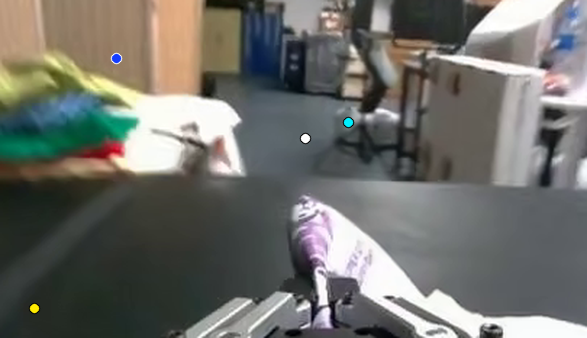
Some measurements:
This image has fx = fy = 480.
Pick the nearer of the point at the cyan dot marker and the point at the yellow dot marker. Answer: the point at the yellow dot marker
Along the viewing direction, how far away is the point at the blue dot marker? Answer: 208 cm
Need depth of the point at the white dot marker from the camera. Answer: 414 cm
